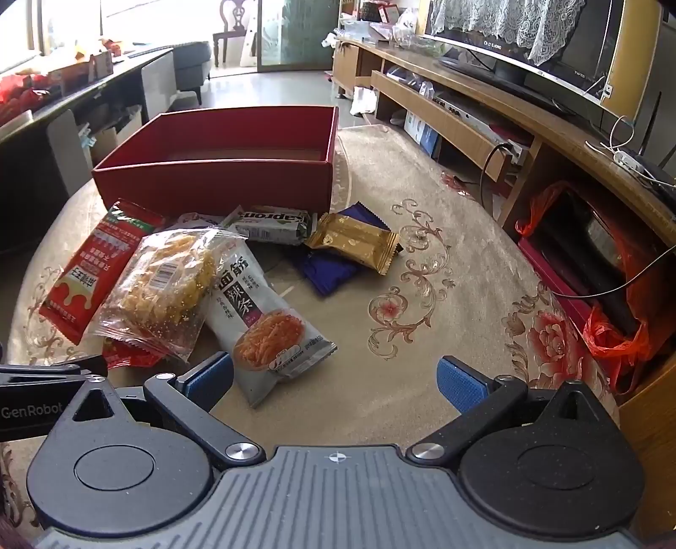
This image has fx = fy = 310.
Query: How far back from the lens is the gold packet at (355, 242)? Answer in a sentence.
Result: Looking through the camera, the gold packet at (355, 242) is about 267 mm away.
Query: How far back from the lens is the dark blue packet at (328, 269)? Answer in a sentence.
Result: Looking through the camera, the dark blue packet at (328, 269) is about 265 mm away.
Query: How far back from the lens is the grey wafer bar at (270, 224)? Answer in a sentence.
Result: Looking through the camera, the grey wafer bar at (270, 224) is about 260 mm away.
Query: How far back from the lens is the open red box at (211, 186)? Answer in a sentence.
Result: Looking through the camera, the open red box at (211, 186) is about 277 mm away.
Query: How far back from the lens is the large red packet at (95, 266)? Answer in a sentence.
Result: Looking through the camera, the large red packet at (95, 266) is about 200 mm away.
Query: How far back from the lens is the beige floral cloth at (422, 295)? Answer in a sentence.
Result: Looking through the camera, the beige floral cloth at (422, 295) is about 263 mm away.
